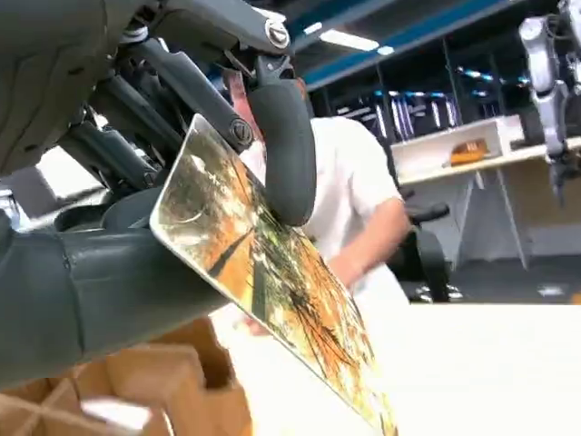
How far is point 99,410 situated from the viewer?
22.4 centimetres

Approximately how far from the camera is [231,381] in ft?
0.76

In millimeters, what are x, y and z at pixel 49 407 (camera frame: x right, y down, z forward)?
(-151, 119, 232)

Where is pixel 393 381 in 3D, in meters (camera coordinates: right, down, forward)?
(0.096, 0.152, 0.367)

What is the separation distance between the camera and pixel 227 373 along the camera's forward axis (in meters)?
0.23

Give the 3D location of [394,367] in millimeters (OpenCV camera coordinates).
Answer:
(102, 148, 389)

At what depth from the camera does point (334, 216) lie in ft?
3.07

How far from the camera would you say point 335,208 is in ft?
3.05

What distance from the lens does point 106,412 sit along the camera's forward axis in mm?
217

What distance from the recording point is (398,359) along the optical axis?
403 millimetres

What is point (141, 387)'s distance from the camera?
0.800 ft

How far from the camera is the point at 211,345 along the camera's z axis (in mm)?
230
